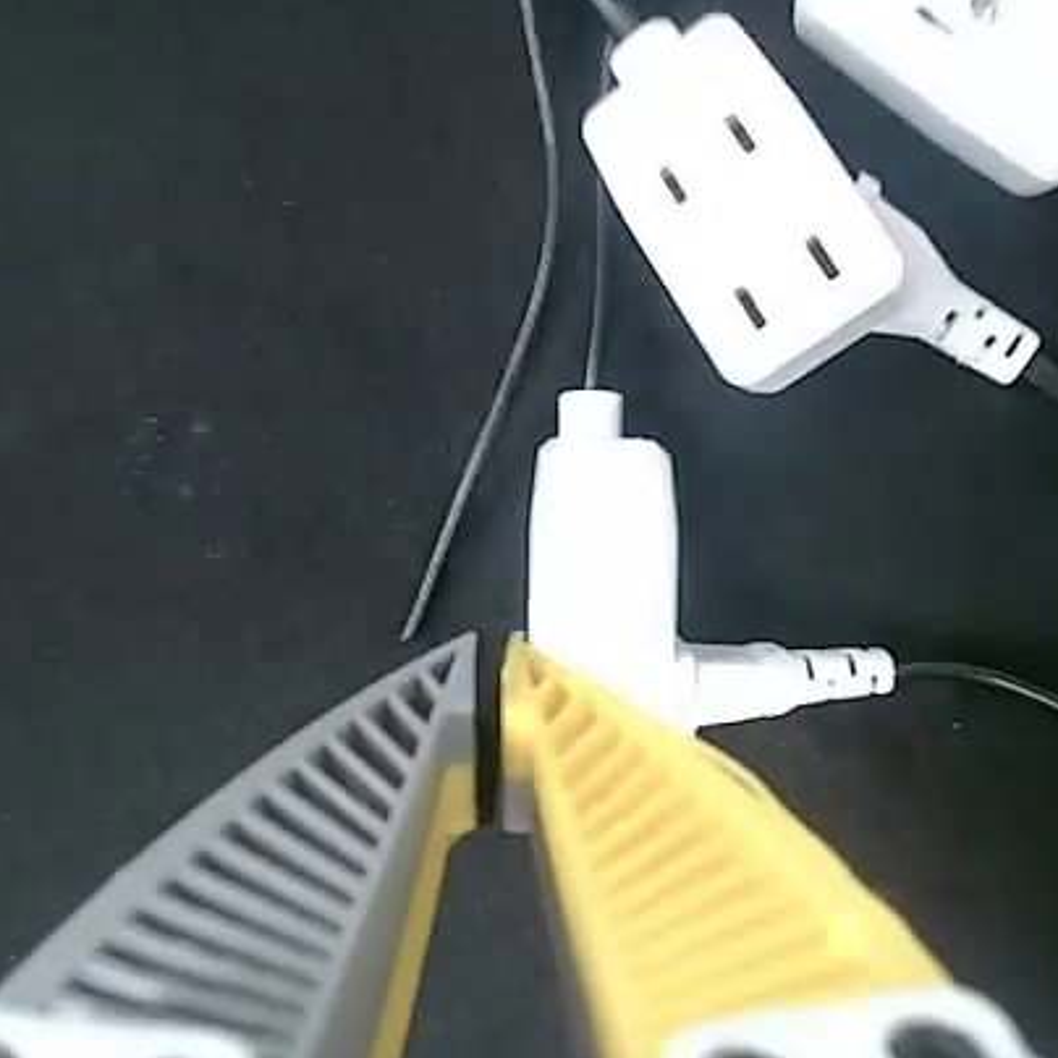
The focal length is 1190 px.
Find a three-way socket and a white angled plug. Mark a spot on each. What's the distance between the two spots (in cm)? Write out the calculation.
Three-way socket: pixel (747, 202), depth ≈ 16.8 cm
White angled plug: pixel (603, 538), depth ≈ 17.1 cm
Gap in the image plane ≈ 5.2 cm
Depth gap = 17.1 - 16.8 = 0.3 cm
Straight-line distance = sqrt(gap in the image plane^2 + depth gap^2) = sqrt(5.2^2 + 0.3^2) = 5.2 cm
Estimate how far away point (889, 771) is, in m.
0.204
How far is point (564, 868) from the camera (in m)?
0.101
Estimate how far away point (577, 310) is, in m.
0.203
